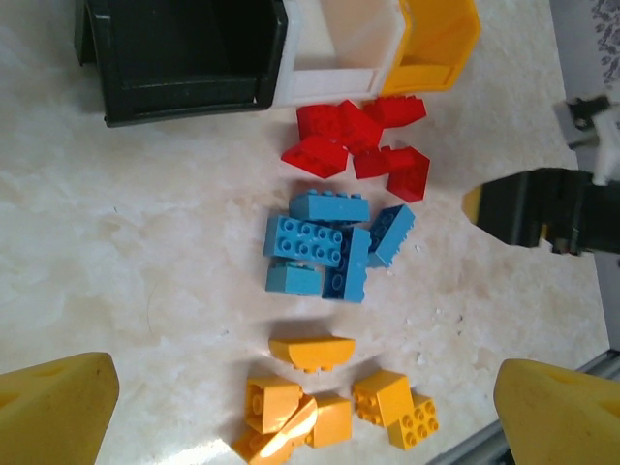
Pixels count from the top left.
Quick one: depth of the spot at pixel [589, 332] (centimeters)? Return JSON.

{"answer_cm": 60.3}

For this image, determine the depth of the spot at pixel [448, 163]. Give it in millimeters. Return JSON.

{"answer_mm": 457}

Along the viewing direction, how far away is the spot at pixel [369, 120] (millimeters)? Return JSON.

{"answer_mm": 350}

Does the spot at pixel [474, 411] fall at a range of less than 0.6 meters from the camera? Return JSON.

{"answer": true}

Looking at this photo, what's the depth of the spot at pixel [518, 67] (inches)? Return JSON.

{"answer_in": 22.9}

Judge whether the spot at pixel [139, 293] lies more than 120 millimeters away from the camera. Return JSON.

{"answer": true}

